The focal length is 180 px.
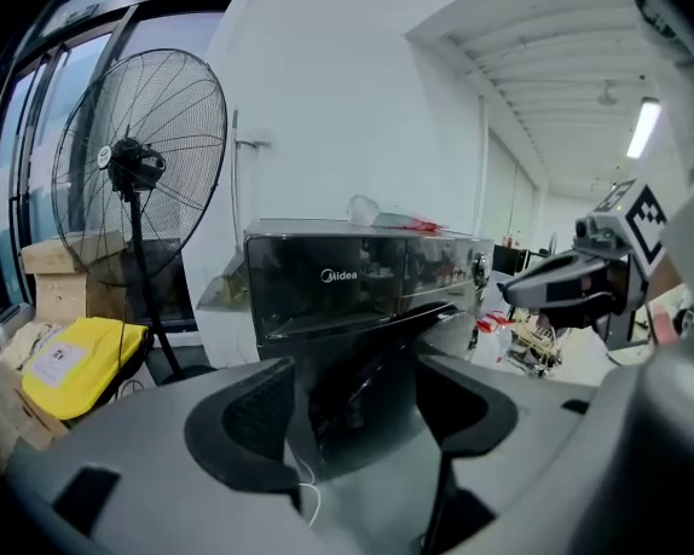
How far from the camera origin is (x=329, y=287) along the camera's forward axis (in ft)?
0.732

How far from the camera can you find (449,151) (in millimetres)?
1186

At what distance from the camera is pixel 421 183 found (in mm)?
1159

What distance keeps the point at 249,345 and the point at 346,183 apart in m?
0.956

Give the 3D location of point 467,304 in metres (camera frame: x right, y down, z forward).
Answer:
(0.296, 0.069, 0.396)

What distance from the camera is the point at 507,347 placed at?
3.386ft

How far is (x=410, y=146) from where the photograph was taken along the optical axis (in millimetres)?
1022

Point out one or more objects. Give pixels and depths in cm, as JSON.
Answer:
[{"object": "machine", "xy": [335, 279], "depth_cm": 22.3}]

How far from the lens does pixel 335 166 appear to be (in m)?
0.875

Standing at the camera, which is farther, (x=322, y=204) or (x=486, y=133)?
(x=486, y=133)

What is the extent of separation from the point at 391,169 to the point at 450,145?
28.86 inches

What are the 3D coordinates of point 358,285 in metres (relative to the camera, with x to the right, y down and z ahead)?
(0.015, 0.011, 0.238)

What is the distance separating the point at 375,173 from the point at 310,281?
101.7 centimetres

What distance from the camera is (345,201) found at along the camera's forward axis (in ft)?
3.162

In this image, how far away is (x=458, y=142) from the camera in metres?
1.205

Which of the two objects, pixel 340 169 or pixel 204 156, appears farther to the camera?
pixel 340 169

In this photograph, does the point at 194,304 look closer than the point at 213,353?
Yes

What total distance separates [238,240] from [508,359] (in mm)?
2463
